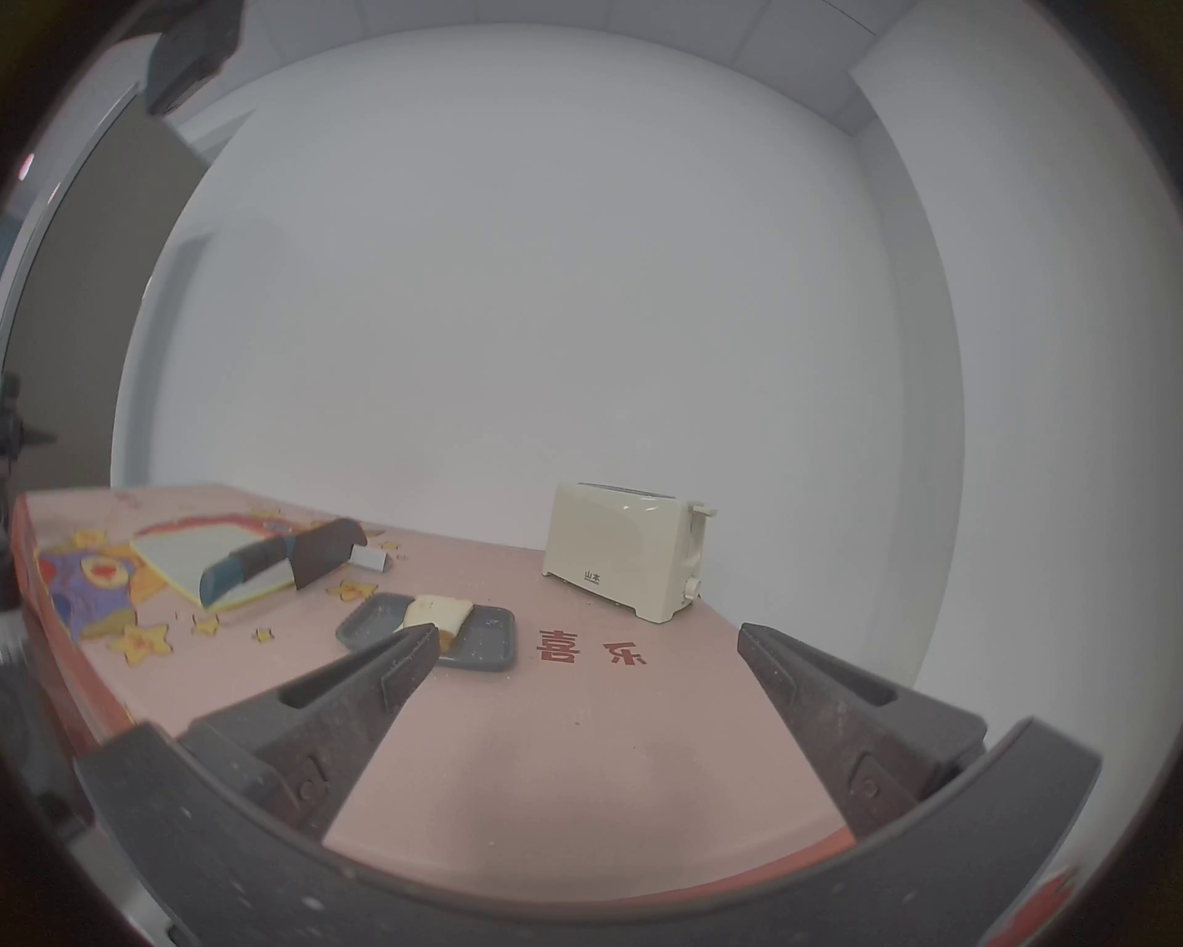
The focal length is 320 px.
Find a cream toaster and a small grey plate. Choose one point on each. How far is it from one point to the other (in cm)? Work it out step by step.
Cream toaster: at (625, 546), depth ≈ 41.9 cm
Small grey plate: at (487, 648), depth ≈ 26.8 cm
Difference across the image ≈ 15.7 cm
Depth difference = 41.9 − 26.8 = 15.1 cm
Straight-line distance = √(difference across the image² + depth difference²) = √(15.7² + 15.1²) = 21.8 cm
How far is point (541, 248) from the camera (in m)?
0.65
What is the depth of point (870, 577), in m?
0.81
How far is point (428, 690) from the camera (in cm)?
19.7
